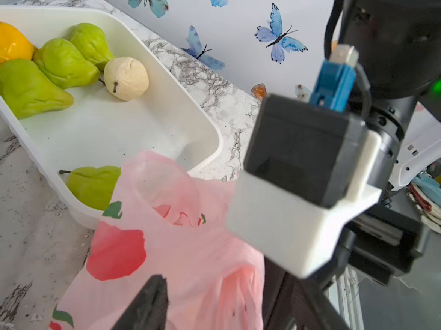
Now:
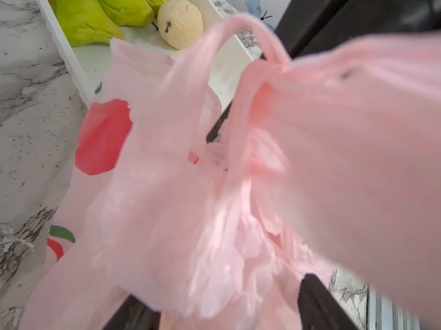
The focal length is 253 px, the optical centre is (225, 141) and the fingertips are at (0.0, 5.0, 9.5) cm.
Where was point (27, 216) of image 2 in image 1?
[2, 298]
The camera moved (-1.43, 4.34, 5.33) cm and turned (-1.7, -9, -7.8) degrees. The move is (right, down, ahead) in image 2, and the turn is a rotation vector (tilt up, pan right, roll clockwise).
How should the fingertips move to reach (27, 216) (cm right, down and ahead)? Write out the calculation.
Same point in image 1: (2, 298)
Lens distortion: small, but non-square pixels can throw off triangulation
Depth by eye: about 22.6 cm
Right of the camera: about -17.8 cm
Down from the camera: about 6.3 cm
Offset = (right, down, depth) - fingertips = (-17.8, 6.3, 22.6) - (0.0, 5.0, 9.5) = (-17.8, 1.3, 13.1) cm
Between the fingers? no
